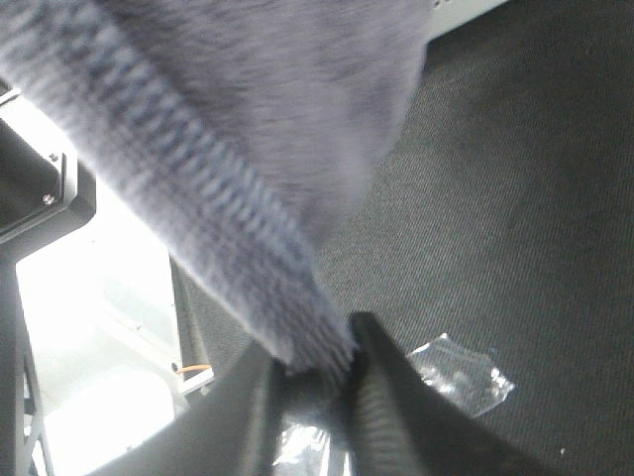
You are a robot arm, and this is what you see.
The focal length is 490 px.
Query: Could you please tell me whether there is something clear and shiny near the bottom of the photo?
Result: Yes, there is.
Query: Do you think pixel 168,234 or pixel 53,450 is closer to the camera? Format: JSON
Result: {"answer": "pixel 168,234"}
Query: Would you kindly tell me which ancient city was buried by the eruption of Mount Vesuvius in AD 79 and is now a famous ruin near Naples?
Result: Pompeii
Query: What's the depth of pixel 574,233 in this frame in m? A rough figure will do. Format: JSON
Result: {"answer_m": 0.28}
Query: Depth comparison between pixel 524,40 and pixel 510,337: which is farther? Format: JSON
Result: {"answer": "pixel 524,40"}
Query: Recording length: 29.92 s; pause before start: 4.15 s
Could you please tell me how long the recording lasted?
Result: The recording lasted 29.92 s.
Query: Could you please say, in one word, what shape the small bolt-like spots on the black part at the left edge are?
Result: Round
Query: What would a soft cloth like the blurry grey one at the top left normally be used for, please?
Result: A cloth like that is normally used for wiping or drying things.
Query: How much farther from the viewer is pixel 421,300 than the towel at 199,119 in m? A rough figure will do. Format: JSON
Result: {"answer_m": 0.20}
